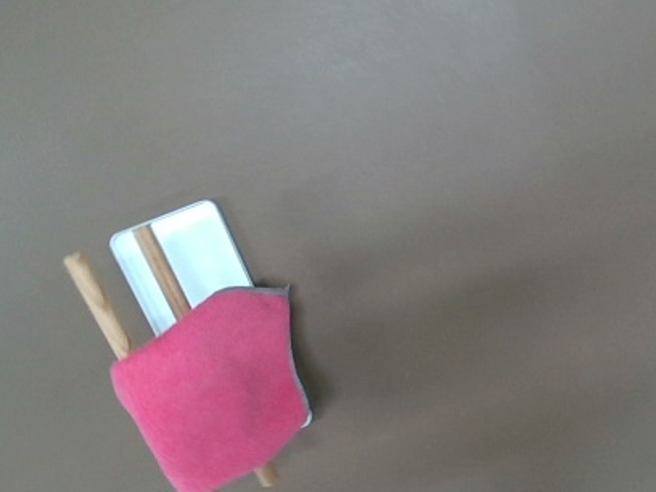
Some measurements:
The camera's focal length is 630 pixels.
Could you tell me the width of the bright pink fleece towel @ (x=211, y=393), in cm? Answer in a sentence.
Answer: The physical width of the bright pink fleece towel @ (x=211, y=393) comes out to 13.3 centimetres.
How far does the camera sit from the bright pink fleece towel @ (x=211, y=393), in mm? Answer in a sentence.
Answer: The distance between the lens and the bright pink fleece towel @ (x=211, y=393) is 490 millimetres.
